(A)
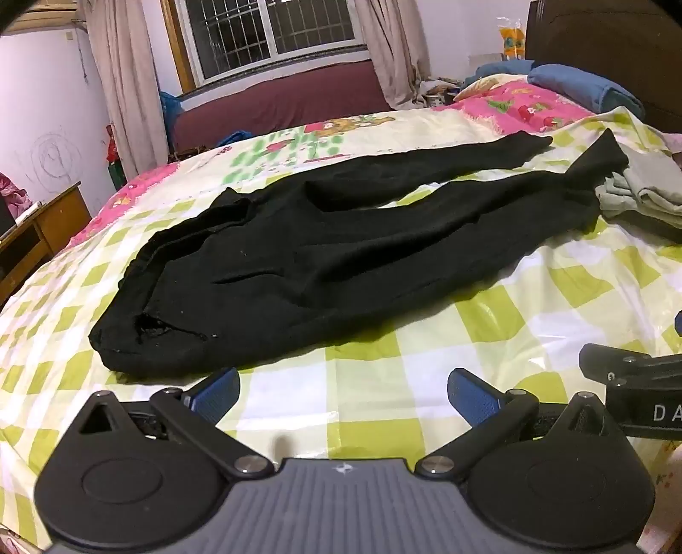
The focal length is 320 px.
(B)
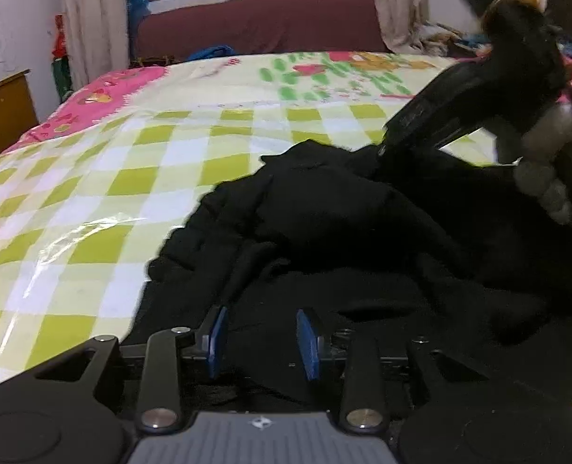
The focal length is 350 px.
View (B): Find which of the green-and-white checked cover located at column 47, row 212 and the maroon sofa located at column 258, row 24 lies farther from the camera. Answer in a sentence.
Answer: That's the maroon sofa.
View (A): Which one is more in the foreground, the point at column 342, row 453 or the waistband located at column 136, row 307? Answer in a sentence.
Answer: The point at column 342, row 453 is closer.
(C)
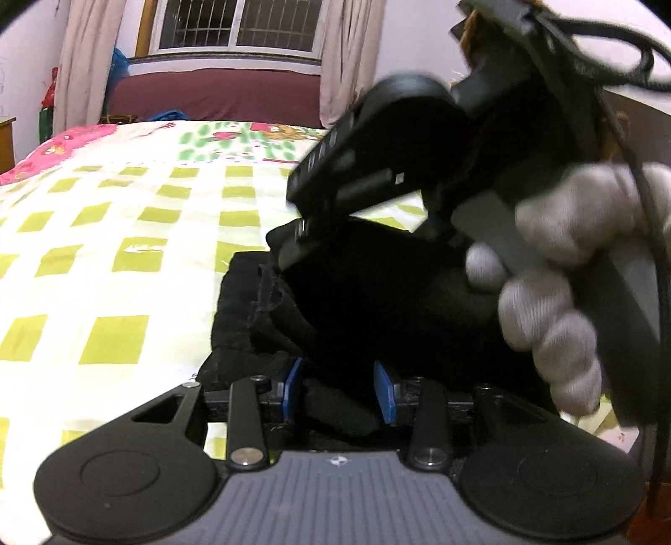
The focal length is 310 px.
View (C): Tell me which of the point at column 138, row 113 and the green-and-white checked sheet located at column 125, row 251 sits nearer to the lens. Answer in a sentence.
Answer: The green-and-white checked sheet located at column 125, row 251 is closest.
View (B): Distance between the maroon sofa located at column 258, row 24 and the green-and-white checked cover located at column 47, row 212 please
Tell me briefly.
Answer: Best guess: 201.3 cm.
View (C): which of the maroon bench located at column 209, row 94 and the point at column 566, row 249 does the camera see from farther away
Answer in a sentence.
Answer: That would be the maroon bench located at column 209, row 94.
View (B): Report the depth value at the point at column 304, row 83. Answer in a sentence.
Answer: The depth is 76.7 cm.
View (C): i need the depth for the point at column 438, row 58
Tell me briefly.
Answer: Looks like 185.8 cm.
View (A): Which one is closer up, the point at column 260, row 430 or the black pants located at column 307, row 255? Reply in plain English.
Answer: The point at column 260, row 430, by the look of it.
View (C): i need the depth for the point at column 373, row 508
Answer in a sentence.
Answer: It's about 4.9 cm away.
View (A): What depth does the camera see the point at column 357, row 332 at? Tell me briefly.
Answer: About 25.1 cm.
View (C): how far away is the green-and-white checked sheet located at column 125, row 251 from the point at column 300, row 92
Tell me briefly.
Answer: Around 211.7 cm.
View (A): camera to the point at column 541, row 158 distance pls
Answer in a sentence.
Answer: The depth is 52.0 cm.
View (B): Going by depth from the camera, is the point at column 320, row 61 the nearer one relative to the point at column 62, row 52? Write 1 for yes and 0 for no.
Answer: 1
